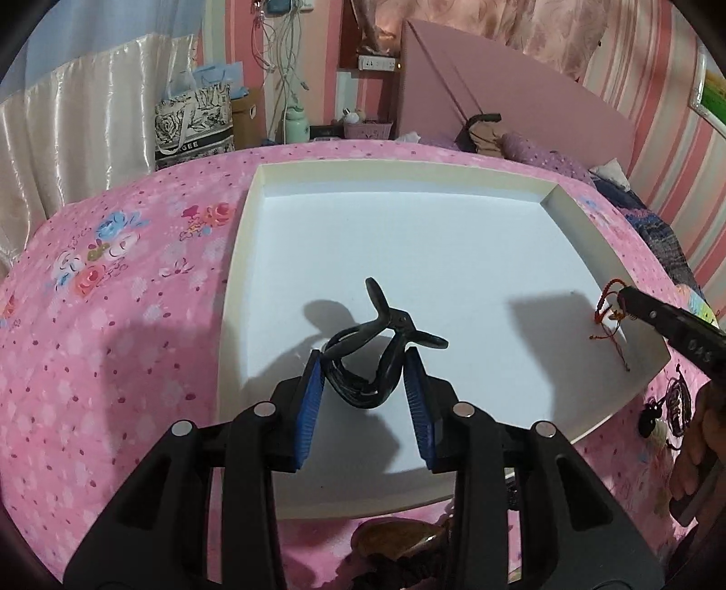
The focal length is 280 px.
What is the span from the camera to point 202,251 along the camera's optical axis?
7.40 inches

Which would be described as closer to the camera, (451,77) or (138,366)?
(138,366)

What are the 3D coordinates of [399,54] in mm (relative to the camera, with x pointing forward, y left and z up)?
(793, -141, 912)

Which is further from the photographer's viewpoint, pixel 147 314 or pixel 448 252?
pixel 448 252

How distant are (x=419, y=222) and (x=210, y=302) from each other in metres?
0.172

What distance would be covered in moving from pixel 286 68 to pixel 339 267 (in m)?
1.062

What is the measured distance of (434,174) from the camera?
0.239 m

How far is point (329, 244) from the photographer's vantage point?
20.0 cm

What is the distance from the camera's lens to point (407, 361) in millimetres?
105

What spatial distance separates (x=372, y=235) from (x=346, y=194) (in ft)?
0.181

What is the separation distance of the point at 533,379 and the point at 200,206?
30.1cm

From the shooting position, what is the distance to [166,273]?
172 millimetres

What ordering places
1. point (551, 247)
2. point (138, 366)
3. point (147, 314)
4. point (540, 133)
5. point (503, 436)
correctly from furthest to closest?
1. point (540, 133)
2. point (551, 247)
3. point (147, 314)
4. point (138, 366)
5. point (503, 436)

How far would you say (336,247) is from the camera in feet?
0.653

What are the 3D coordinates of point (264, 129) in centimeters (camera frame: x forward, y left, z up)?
(96.5, 40.1, 66.0)

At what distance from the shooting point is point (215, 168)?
0.853 feet

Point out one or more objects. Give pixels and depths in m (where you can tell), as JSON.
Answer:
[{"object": "white tray", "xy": [254, 254], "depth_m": 0.188}, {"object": "black hair clip", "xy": [377, 350]}, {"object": "pink bedcover", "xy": [114, 318]}]

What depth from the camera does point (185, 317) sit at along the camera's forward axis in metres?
0.153
